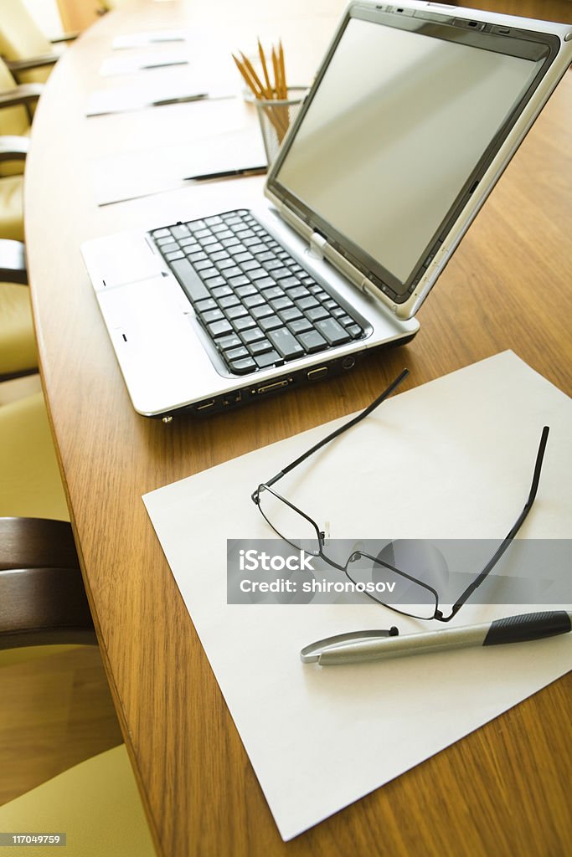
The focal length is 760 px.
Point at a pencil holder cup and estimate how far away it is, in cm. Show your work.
Pixel: (278, 118)
Edge pixels: (269, 166), (291, 86)
Span in the image = √((291 - 269)² + (166 - 86)²) = 83 px
Physical span ≈ 8.4 cm
Depth = focal length · physical span / span in the image = 760 · 8.4 / 83 = 76.9 cm
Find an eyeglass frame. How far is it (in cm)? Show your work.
Pixel: (377, 560)
Edge pixels: (260, 485), (510, 541)
Span in the image = √((510 - 260)² + (541 - 485)²) = 256 px
Physical span ≈ 16.5 cm
Depth = focal length · physical span / span in the image = 760 · 16.5 / 256 = 49.0 cm
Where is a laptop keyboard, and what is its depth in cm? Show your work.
Pixel: (252, 293)
Edge pixels: (165, 228), (326, 348)
Span in the image = √((326 - 165)² + (348 - 228)²) = 201 px
Physical span ≈ 16.9 cm
Depth = focal length · physical span / span in the image = 760 · 16.9 / 201 = 63.9 cm
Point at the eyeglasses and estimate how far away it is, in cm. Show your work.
Pixel: (365, 562)
Edge pixels: (252, 498), (492, 567)
Span in the image = √((492 - 252)² + (567 - 498)²) = 250 px
Physical span ≈ 15.9 cm
Depth = focal length · physical span / span in the image = 760 · 15.9 / 250 = 48.3 cm
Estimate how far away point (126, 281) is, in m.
0.70
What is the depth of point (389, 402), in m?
0.59
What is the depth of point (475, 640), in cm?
44.2
